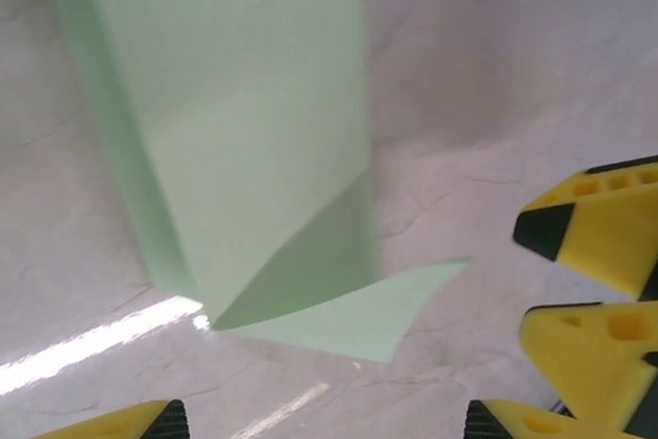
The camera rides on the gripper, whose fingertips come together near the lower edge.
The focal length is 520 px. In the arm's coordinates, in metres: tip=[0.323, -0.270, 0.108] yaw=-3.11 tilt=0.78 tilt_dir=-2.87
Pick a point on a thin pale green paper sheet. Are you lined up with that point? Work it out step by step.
Thin pale green paper sheet: at (217, 33)
Where the gripper would land if it went straight down: (119, 292)
Error right in the image ≈ 0.036 m
Error up in the image ≈ 0.072 m
Image right, in the arm's axes = (cos(yaw), sin(yaw)) = (cos(-3.11), sin(-3.11)) = (-1.000, -0.032)
Image up, in the arm's axes = (-sin(yaw), cos(yaw)) = (0.032, -1.000)
Move = error right * image right + error up * image up = 0.036 * (-1.000, -0.032) + 0.072 * (0.032, -1.000) = (-0.034, -0.073) m
Goal = tip + move = (0.323, -0.270) + (-0.034, -0.073) = (0.289, -0.343) m
Distance to move = sqrt((-0.034)^2 + (-0.073)^2) = 0.081 m
Lined up (within 0.02 m)? 0.081 >= 0.02, so no
